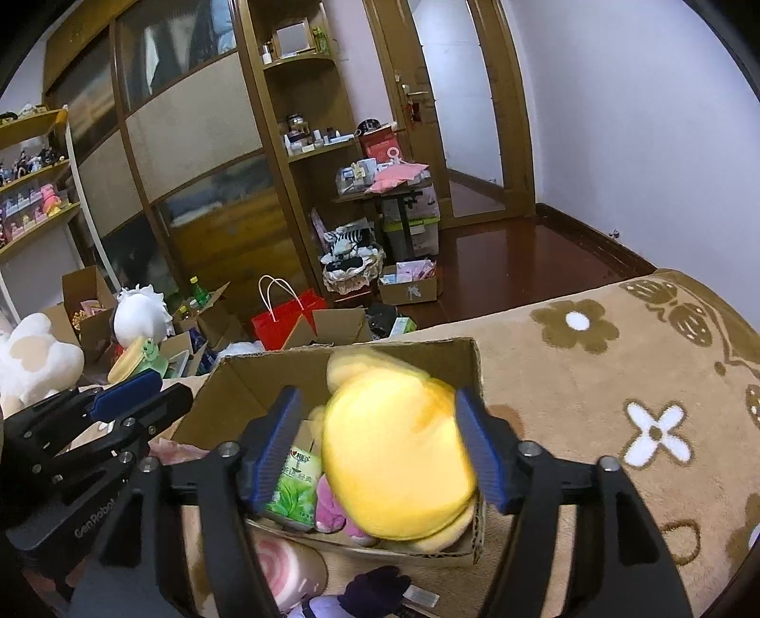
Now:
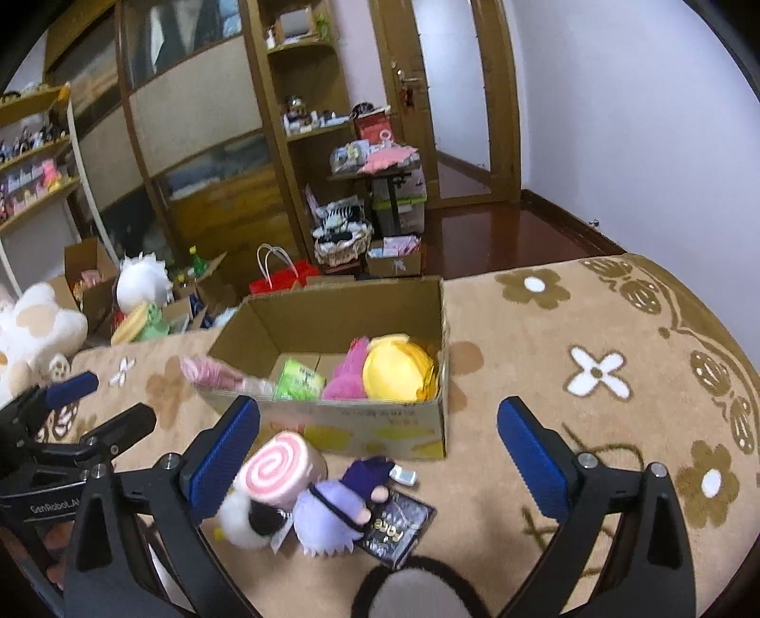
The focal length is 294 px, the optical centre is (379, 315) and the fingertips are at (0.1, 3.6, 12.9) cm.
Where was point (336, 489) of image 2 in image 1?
[335, 612]
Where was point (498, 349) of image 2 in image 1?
[544, 413]
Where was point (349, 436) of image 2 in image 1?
[351, 547]
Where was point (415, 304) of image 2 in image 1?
[442, 370]
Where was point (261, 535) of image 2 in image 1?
out of view
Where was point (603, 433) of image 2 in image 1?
[663, 512]
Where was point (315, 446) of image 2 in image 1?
[310, 548]
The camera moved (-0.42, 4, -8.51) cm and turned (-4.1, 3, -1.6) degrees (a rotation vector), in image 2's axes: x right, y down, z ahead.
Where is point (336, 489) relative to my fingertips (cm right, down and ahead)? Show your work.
In image 1: (335, 612)
Lens distortion: too large to triangulate
Depth by eye ≈ 20.8 cm
Right of the camera ≈ -3.5 cm
Down from the camera ≈ 14.2 cm
Offset = (right, down, depth) − fingertips = (-3.5, 14.2, 20.8) − (0.1, 3.6, 12.9) = (-3.6, 10.6, 7.9) cm
Is that point where the fingertips would close? no
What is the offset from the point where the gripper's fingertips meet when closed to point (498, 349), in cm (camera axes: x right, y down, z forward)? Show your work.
In image 1: (544, 413)
Lens distortion: too large to triangulate
Depth by eye ≈ 34.0 cm
Right of the camera ≈ 14.8 cm
Down from the camera ≈ 4.1 cm
Offset = (right, down, depth) − fingertips = (14.8, 4.1, 34.0) − (0.1, 3.6, 12.9) = (14.7, 0.5, 21.1) cm
Is that point where the fingertips would close? no
